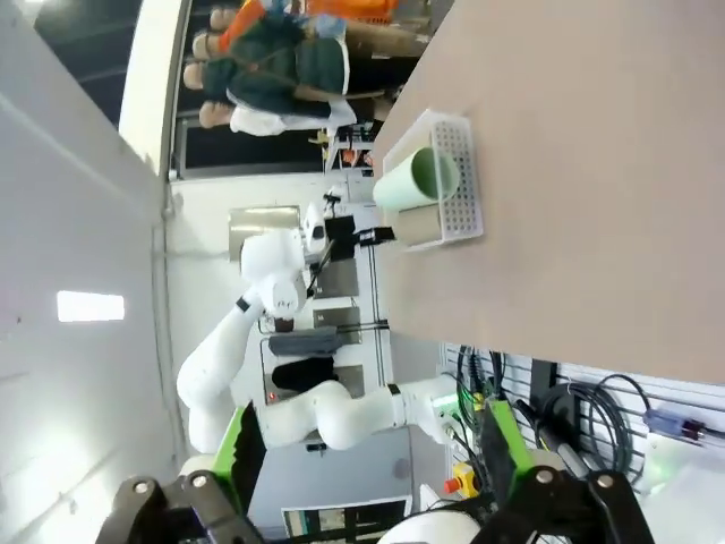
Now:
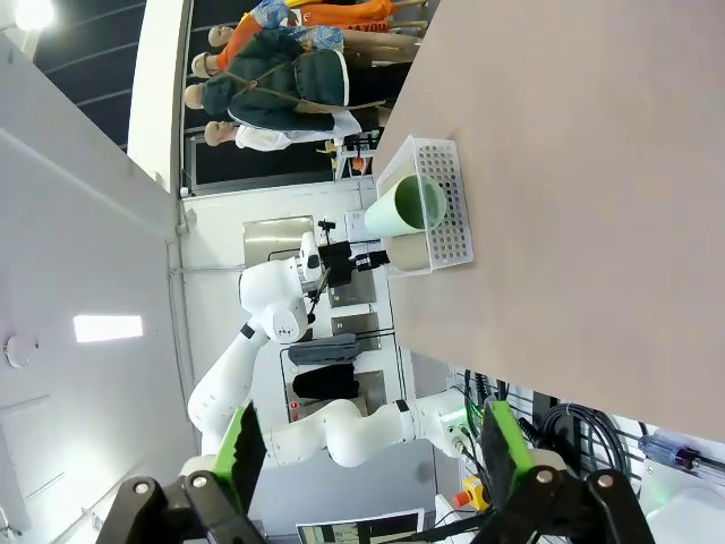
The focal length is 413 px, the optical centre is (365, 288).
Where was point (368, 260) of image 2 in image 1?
[373, 235]
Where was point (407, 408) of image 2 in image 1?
[398, 391]
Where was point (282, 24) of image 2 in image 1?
[286, 10]
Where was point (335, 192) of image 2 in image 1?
[324, 183]
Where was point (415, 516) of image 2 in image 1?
[402, 503]
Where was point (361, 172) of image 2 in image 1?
[352, 164]
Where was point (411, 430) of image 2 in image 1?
[402, 414]
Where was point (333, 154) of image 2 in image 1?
[325, 145]
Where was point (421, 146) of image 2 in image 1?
[438, 120]
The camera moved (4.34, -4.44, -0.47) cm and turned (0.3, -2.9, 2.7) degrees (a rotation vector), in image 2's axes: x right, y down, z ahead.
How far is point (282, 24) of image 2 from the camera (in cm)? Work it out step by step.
In image 1: (286, 10)
Lens distortion: too large to triangulate
Depth by eye ≈ 203.9 cm
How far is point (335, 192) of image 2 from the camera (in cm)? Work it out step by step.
In image 1: (324, 183)
Lens distortion: small
Corrected for the turn = (324, 183) rotated by (-0.3, 2.9, -2.7) degrees = (340, 187)
Disparity in x = 340 - 335 = 5 px, too small to triangulate
Depth by eye ≈ 446.7 cm
